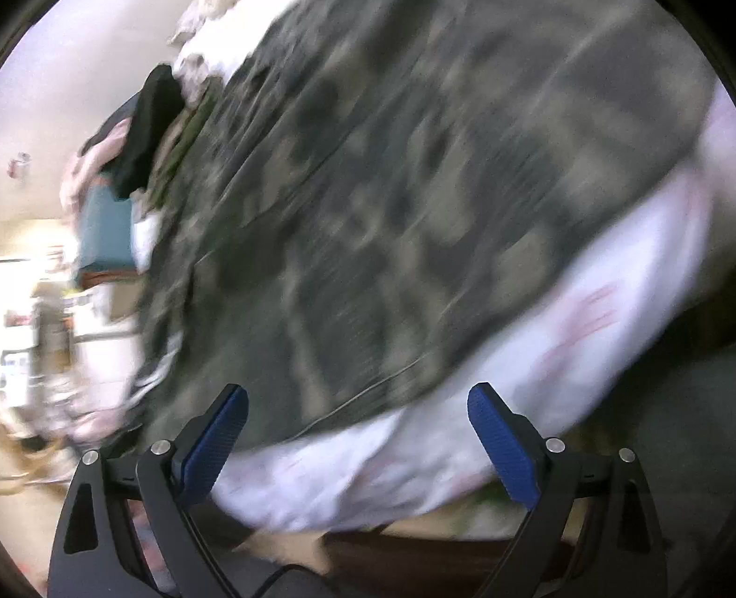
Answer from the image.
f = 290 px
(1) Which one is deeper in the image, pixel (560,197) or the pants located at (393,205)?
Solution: pants located at (393,205)
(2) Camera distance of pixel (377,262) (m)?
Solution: 0.187
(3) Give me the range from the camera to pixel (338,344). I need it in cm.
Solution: 20.2
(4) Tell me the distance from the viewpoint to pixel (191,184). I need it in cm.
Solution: 39.7
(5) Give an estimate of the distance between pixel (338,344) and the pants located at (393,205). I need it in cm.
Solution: 10.2
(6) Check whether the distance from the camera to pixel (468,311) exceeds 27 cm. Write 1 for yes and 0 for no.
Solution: 0
